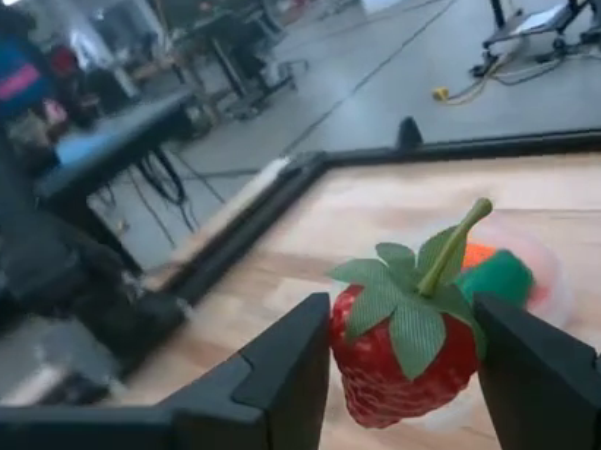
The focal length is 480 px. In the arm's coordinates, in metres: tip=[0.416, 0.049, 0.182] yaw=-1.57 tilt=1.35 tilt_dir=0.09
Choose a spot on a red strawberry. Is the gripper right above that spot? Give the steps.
Red strawberry: pixel (399, 346)
Going straight down, the gripper lands at: (404, 310)
Gap right in the image ≈ 0.001 m
Gap up in the image ≈ -0.018 m
Image right, in the arm's axes = (cos(yaw), sin(yaw)) = (cos(-1.57), sin(-1.57)) = (0.001, -1.000)
Image up, in the arm's axes = (-sin(yaw), cos(yaw)) = (1.000, 0.001)
Move = gap right × image right + gap up × image up = 0.001 × (0.001, -1.000) + (-0.018) × (1.000, 0.001) = (-0.018, -0.001) m
Target = tip + move = (0.416, 0.049) + (-0.018, -0.001) = (0.398, 0.048) m
Distance to move = √((-0.018)² + (-0.001)²) = 0.018 m
Lined up (within 0.02 m)? 0.018 < 0.02, so yes
